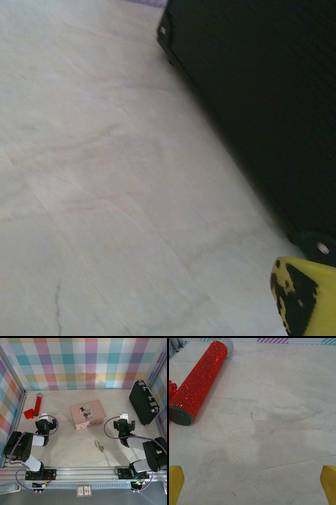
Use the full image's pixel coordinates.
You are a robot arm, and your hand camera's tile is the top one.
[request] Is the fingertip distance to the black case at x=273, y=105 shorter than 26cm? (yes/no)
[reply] Yes
